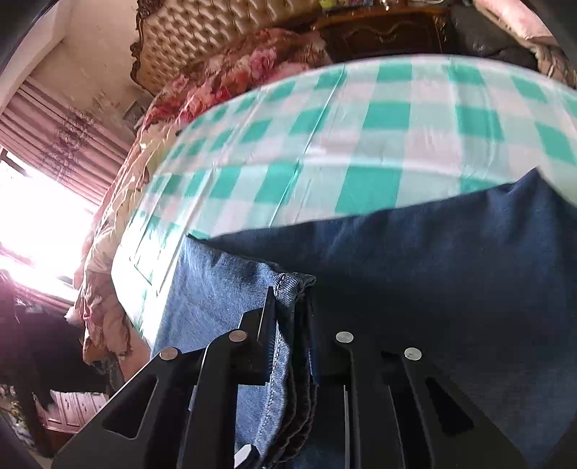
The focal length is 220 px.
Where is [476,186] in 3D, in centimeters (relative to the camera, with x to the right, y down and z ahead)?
(16.0, -4.6, 13.7)

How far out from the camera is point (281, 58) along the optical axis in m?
0.745

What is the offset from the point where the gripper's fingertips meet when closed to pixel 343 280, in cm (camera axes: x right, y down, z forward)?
(3.9, -0.5, 3.6)

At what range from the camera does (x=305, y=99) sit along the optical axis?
319 mm

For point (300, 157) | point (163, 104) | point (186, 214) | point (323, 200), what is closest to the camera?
point (323, 200)

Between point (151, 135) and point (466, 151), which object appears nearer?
point (466, 151)

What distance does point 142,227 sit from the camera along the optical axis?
47.8 cm

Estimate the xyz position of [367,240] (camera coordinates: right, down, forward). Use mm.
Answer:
(59, 0, 165)

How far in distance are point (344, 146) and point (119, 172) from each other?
1.601 metres

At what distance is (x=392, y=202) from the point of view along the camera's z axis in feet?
0.584

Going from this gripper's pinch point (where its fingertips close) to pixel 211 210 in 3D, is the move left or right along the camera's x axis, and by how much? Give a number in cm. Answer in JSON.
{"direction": "left", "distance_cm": 12.4}

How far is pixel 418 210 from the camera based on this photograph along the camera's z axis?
14.7 centimetres

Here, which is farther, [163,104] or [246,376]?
[163,104]

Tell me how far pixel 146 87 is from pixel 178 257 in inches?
93.85

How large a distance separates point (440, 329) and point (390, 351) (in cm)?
7.5

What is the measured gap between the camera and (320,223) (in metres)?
0.195

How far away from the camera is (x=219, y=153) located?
0.398 metres

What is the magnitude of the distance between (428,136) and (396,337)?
7.58 inches

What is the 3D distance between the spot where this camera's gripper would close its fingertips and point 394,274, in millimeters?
76

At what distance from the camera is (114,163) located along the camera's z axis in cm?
181.6

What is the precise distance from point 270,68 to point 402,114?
83.2 centimetres

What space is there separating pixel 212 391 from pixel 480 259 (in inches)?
6.61

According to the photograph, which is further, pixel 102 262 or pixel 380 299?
pixel 102 262

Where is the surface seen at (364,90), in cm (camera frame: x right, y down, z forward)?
(10.6, -21.4, 25.5)

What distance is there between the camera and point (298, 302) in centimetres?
11.0

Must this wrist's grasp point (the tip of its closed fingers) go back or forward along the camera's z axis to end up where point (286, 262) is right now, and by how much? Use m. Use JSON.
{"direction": "forward", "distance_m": 0.071}

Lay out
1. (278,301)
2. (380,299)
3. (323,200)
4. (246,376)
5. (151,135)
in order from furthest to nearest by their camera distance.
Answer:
(151,135)
(323,200)
(380,299)
(278,301)
(246,376)
